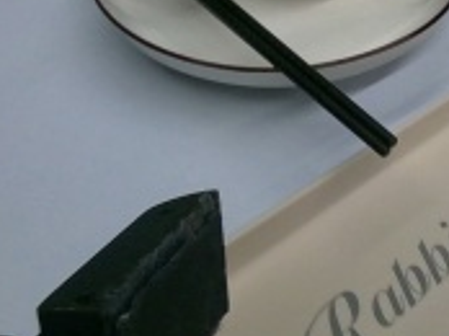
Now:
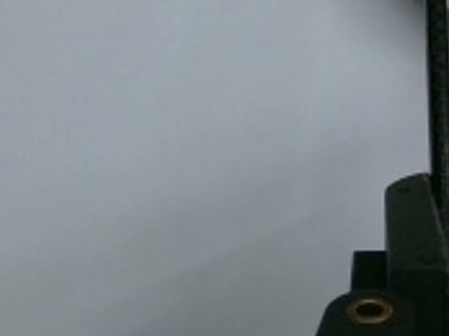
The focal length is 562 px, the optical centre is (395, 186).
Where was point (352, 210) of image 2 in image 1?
[71, 231]
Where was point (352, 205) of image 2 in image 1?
[72, 227]
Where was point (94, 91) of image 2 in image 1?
out of view
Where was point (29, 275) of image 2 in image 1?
out of view
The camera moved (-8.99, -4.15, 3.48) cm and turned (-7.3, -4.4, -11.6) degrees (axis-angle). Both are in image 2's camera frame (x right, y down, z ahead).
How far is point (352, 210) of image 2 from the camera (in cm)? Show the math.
Same point in image 1: (71, 231)
Lens distortion: small
Corrected for the turn = (71, 231) rotated by (7.3, 4.4, 11.6) degrees = (129, 100)
Parallax in x = 129 - 352 = -223 px
Pixels from centre = 129 - 395 = -266 px
Depth = (focal length * move right - pixels from centre * move ahead) / parallax = (562 * (-8.99) - (-266) * 3.48) / (-223) = (-5052.38 - (-925.68)) / (-223) = -4126.7 / (-223) = 18.5 cm
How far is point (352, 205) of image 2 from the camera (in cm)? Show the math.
Same point in image 1: (72, 227)
Lens distortion: small
Corrected for the turn = (72, 227) rotated by (7.3, 4.4, 11.6) degrees = (131, 96)
Parallax in x = 131 - 352 = -221 px
Pixels from centre = 131 - 395 = -264 px
Depth = (focal length * move right - pixels from centre * move ahead) / parallax = (562 * (-8.99) - (-264) * 3.48) / (-221) = (-5052.38 - (-918.72)) / (-221) = -4133.66 / (-221) = 18.7 cm
